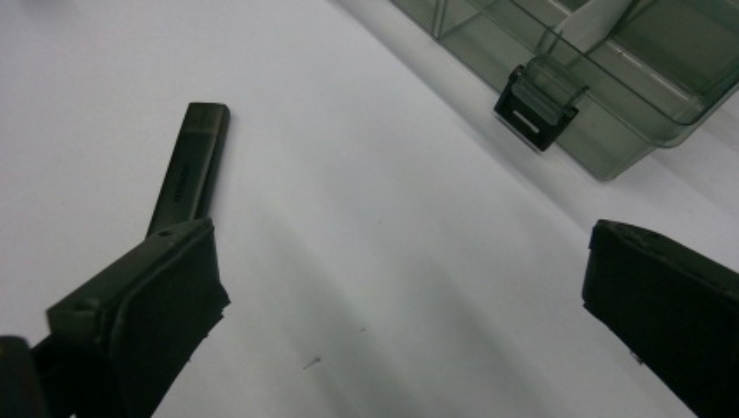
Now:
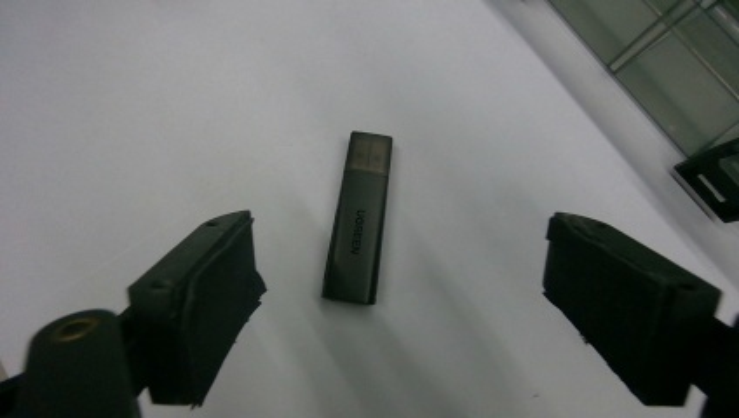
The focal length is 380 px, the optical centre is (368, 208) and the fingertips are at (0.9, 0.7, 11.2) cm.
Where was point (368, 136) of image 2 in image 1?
[204, 105]
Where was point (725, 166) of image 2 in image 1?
[518, 92]
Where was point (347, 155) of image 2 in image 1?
[183, 123]
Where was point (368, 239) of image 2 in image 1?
[193, 188]
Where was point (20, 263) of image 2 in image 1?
out of view
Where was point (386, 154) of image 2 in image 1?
[220, 118]
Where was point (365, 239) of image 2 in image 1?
[190, 188]
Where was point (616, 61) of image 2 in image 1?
[438, 29]
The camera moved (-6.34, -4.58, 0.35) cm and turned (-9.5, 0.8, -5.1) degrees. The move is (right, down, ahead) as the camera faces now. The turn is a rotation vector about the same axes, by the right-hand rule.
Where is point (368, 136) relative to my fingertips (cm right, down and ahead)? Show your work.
Same point in image 1: (204, 105)
Lens distortion: small
Corrected for the turn = (204, 105) rotated by (9.5, -0.8, 5.1) degrees = (200, 17)
Parallax in x = 200 - 368 = -168 px
Pixels from centre = 200 - 368 = -168 px
Depth = (focal length · move right - pixels from centre · move ahead) / parallax = (380 · (-6.34) - (-168) · 0.35) / (-168) = (-2409.2 - (-58.8)) / (-168) = -2350.4 / (-168) = 14.0 cm
Right of the camera = (x - centre x) · depth / focal length = (368 - 368) · 14.0 / 380 = 0.0 cm
Down from the camera = (y - centre y) · depth / focal length = (136 - 208) · 14.0 / 380 = -2.7 cm
From the fingertips = (right, down, depth) - fingertips = (0.0, -2.7, 14.0) - (0.9, 0.7, 11.2) = (-0.9, -3.4, 2.8) cm
Between the fingers? no
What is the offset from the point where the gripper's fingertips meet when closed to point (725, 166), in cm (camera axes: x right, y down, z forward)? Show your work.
Same point in image 1: (518, 92)
Lens distortion: small
Corrected for the turn = (518, 92) rotated by (9.5, -0.8, 5.1) degrees = (535, 35)
Parallax in x = 535 - 725 = -190 px
Pixels from centre = 535 - 368 = 167 px
Depth = (focal length · move right - pixels from centre · move ahead) / parallax = (380 · (-6.34) - 167 · 0.35) / (-190) = (-2409.2 - 58.45) / (-190) = -2467.65 / (-190) = 13.0 cm
Right of the camera = (x - centre x) · depth / focal length = (725 - 368) · 13.0 / 380 = 12.2 cm
Down from the camera = (y - centre y) · depth / focal length = (166 - 208) · 13.0 / 380 = -1.4 cm
From the fingertips = (right, down, depth) - fingertips = (12.2, -1.4, 13.0) - (0.9, 0.7, 11.2) = (11.3, -2.1, 1.8) cm
Between the fingers? no
